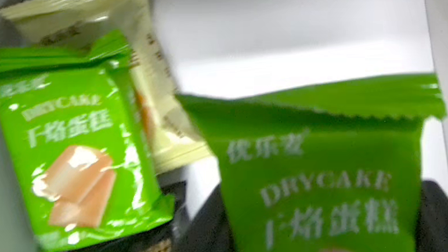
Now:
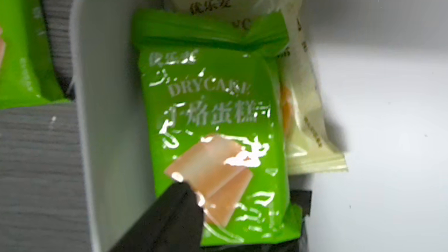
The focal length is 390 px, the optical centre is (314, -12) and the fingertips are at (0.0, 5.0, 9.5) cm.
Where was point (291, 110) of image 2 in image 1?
[149, 112]
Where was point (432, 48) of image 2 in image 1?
[268, 35]
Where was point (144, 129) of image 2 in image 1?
[6, 156]
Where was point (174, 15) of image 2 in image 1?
[24, 49]
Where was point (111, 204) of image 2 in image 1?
out of view
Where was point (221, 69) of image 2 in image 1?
[70, 88]
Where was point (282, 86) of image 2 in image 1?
[137, 92]
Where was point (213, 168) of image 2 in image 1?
[78, 176]
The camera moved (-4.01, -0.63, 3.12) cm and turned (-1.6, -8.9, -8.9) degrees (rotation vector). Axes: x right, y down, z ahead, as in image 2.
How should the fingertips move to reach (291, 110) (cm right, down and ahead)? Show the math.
Same point in image 1: (149, 112)
Lens distortion: small
Without the rotation = (149, 112) rotated by (1.6, 8.9, 8.9) degrees = (202, 73)
Shift in x = 202 − 291 = -89 px
Pixels from centre = 202 − 314 = -112 px
Depth = (focal length × move right − pixels from centre × move ahead) ÷ shift = (390 × (-4.01) − (-112) × 3.12) ÷ (-89) = (-1563.9 − (-349.44)) ÷ (-89) = -1214.46 ÷ (-89) = 13.6 cm
Right of the camera ≈ -0.8 cm
Down from the camera ≈ 4.0 cm
From the fingertips = (right, down, depth) − fingertips = (-0.8, 4.0, 13.6) − (0.0, 5.0, 9.5) = (-0.8, -1.0, 4.1) cm
Would the fingertips close on that exact spot? no
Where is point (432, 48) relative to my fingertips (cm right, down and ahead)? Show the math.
Same point in image 1: (268, 35)
Lens distortion: small
Without the rotation = (268, 35) rotated by (1.6, 8.9, 8.9) degrees = (323, 21)
Shift in x = 323 − 432 = -109 px
Pixels from centre = 323 − 314 = 9 px
Depth = (focal length × move right − pixels from centre × move ahead) ÷ shift = (390 × (-4.01) − 9 × 3.12) ÷ (-109) = (-1563.9 − 28.08) ÷ (-109) = -1591.98 ÷ (-109) = 14.6 cm
Right of the camera = (x − centre x) × depth ÷ focal length = (432 − 314) × 14.6 ÷ 390 = 4.4 cm
Down from the camera = (y − centre y) × depth ÷ focal length = (48 − (-12)) × 14.6 ÷ 390 = 2.2 cm
From the fingertips = (right, down, depth) − fingertips = (4.4, 2.2, 14.6) − (0.0, 5.0, 9.5) = (4.4, -2.8, 5.1) cm
Would the fingertips close on that exact spot? no
